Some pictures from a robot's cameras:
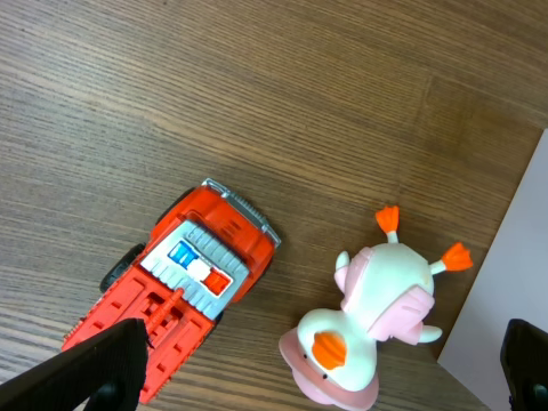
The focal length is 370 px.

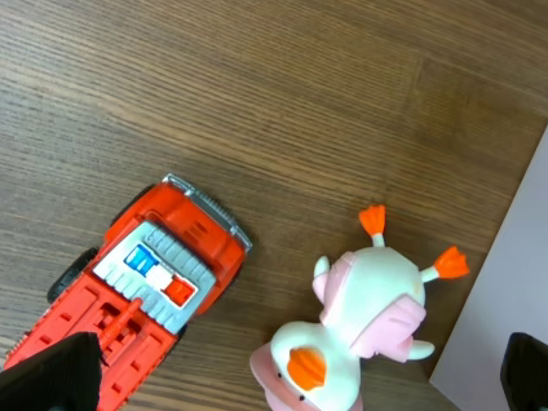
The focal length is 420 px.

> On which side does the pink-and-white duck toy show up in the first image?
right
